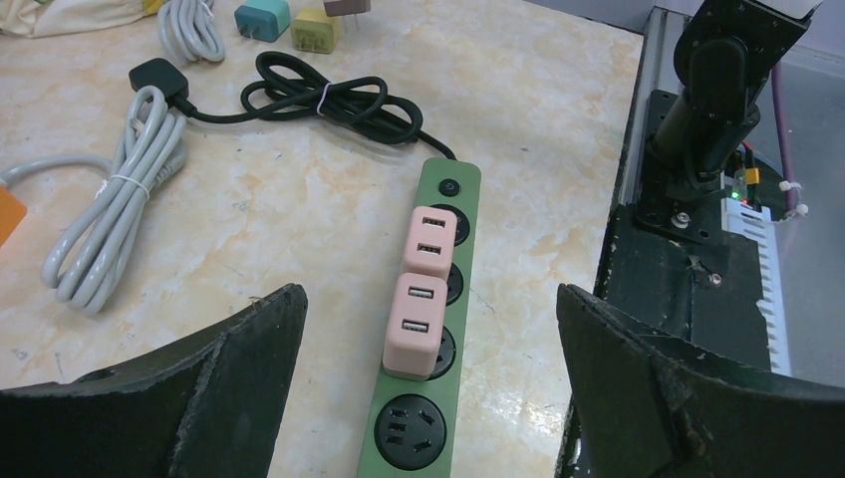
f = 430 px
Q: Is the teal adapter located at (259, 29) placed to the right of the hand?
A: no
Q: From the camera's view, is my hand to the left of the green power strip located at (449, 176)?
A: yes
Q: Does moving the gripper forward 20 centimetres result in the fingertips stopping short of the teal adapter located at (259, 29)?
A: yes
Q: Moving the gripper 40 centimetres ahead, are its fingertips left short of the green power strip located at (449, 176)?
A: no
